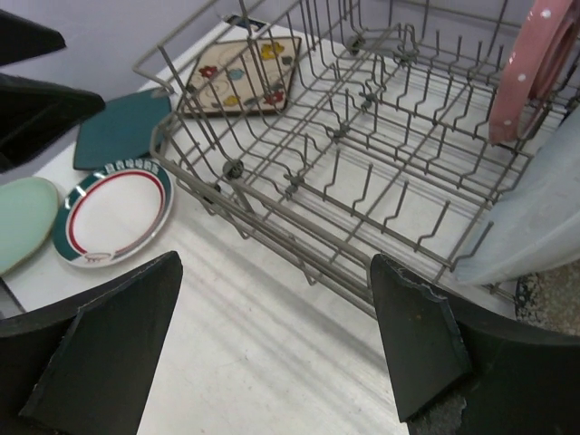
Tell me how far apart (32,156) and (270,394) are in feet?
1.049

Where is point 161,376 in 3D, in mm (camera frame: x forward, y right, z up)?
(422, -154, -184)

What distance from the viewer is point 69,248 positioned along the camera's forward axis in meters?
0.529

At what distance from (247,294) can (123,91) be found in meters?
0.571

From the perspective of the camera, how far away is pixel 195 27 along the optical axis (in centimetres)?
82.3

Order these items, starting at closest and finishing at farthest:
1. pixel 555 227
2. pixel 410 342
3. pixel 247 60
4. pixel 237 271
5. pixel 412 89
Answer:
1. pixel 410 342
2. pixel 555 227
3. pixel 237 271
4. pixel 412 89
5. pixel 247 60

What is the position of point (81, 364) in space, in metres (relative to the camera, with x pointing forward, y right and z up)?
(0.078, -0.046, -0.031)

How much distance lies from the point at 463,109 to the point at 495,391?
21.60 inches

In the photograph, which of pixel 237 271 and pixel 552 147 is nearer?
pixel 552 147

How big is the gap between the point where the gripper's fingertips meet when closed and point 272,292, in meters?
0.311

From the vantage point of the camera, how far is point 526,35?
0.316 m

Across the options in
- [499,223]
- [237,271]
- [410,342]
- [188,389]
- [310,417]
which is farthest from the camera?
[237,271]

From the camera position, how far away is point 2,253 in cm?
55.7

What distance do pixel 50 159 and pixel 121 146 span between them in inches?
6.98

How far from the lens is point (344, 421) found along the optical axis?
1.190ft

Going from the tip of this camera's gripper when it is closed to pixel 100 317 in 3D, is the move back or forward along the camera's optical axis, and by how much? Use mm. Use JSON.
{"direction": "back", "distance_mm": 64}

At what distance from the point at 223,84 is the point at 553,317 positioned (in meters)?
0.623

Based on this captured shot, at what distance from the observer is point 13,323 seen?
0.242 ft

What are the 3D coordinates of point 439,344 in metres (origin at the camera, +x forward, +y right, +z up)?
(0.085, 0.036, -0.029)

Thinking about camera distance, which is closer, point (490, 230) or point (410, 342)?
point (410, 342)

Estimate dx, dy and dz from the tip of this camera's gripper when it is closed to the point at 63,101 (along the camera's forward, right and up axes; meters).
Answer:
(0.098, -0.153, 0.102)

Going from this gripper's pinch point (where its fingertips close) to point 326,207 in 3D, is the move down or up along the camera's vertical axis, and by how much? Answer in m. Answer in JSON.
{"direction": "up", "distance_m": 0.038}

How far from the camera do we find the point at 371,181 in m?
0.507

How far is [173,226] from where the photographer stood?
53.5 cm

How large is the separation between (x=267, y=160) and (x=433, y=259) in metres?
0.285

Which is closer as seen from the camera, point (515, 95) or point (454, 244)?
point (515, 95)

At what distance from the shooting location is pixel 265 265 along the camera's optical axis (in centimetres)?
47.3
